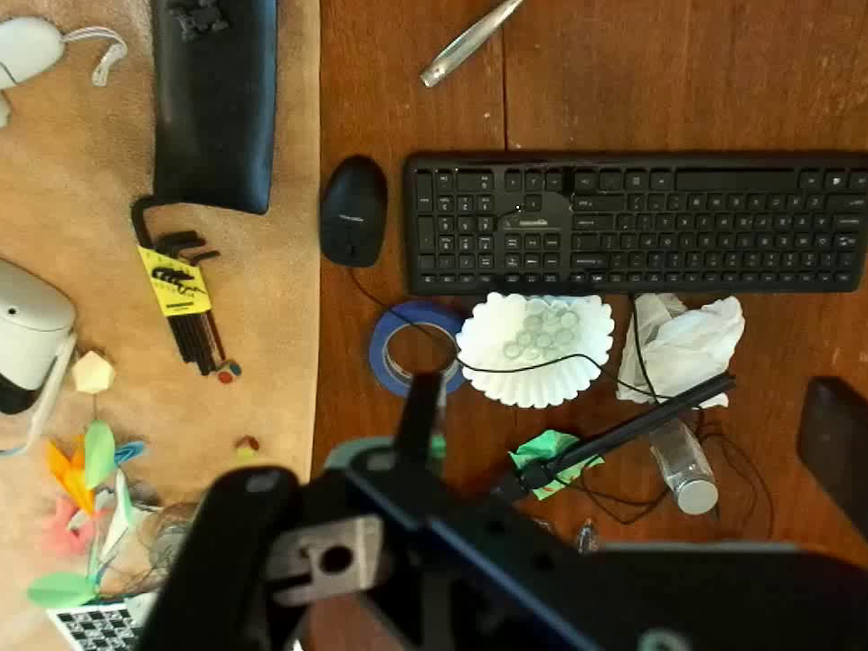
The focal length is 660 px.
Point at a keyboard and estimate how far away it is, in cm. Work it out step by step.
Location: (528, 222)
Edge pixels: (643, 154), (643, 291)
Apparent span = 291 - 154 = 137 px
Actual span ≈ 13.4 cm
Depth = focal length × actual span / apparent span = 660 × 13.4 / 137 = 64.6 cm
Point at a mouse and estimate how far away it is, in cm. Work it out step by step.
Location: (355, 200)
Edge pixels: (348, 266), (358, 156)
Apparent span = √((358 - 348)² + (266 - 156)²) = 110 px
Actual span ≈ 10.5 cm
Depth = focal length × actual span / apparent span = 660 × 10.5 / 110 = 63.0 cm
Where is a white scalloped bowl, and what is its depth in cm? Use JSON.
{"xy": [523, 331], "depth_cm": 66.5}
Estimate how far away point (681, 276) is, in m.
0.658
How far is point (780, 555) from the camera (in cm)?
9.6
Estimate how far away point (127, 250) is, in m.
0.649
